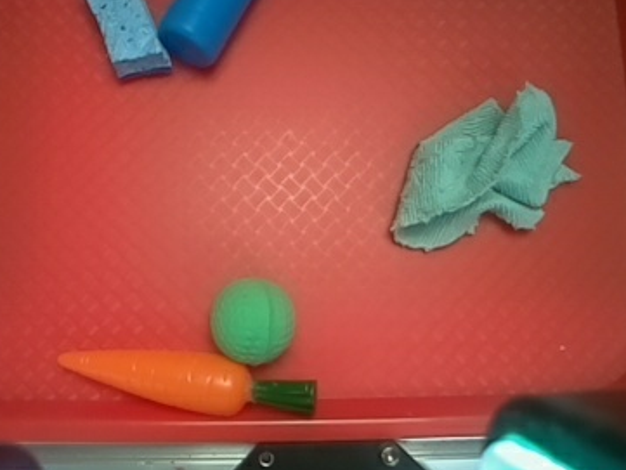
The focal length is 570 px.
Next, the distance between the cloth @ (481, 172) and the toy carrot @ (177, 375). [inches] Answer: 7.0 in.
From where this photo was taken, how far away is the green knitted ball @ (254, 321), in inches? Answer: 10.3 in.
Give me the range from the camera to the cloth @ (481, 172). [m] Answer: 0.291 m.
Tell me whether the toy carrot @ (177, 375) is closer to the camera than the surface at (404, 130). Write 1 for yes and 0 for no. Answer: 1
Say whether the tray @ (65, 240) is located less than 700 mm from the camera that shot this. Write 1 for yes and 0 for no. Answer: 1
